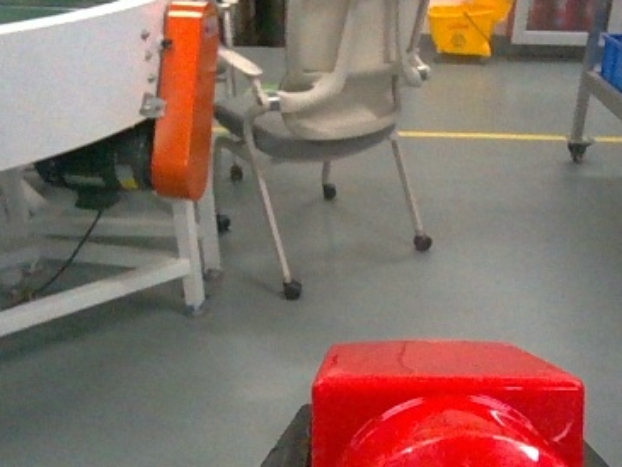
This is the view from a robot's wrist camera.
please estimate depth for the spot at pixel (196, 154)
1595 millimetres.
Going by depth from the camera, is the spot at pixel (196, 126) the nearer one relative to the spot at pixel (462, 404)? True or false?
False.
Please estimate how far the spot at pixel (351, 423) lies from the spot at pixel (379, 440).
6 millimetres.
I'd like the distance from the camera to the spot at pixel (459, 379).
71 millimetres.
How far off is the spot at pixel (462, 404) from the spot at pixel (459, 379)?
3 millimetres.
